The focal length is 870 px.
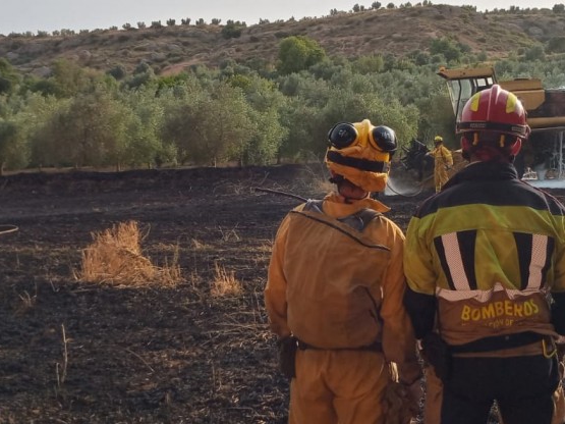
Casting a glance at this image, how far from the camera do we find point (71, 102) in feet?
86.9

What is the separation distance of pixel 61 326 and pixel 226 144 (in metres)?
18.5

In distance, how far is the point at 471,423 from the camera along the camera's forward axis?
3.24 meters

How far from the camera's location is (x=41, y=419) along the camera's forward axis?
5.85 meters

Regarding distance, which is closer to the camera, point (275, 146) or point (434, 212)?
point (434, 212)

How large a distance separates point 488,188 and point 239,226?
12.1 m

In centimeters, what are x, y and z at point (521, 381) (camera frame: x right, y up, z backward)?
(88, -62, -318)

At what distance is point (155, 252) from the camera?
1252 cm

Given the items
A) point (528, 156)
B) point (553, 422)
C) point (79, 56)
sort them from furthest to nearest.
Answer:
point (79, 56)
point (528, 156)
point (553, 422)

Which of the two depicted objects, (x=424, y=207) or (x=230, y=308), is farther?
(x=230, y=308)

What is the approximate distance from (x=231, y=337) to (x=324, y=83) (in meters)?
27.2

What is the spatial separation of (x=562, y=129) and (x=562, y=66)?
24303 millimetres

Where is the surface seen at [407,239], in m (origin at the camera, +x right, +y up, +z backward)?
(0.48, -0.10, -3.34)

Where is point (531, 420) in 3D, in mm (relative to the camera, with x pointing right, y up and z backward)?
(921, -767, -3201)

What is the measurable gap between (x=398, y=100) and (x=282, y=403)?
951 inches

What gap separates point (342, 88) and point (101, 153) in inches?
394

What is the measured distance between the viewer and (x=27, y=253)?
1285cm

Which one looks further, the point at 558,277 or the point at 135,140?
the point at 135,140

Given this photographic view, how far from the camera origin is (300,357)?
11.9 feet

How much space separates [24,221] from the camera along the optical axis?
17.1 meters

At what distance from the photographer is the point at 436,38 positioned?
66.4 m

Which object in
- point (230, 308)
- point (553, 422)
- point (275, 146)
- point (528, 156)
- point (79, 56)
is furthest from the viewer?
point (79, 56)

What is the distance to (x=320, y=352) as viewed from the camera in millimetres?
3537
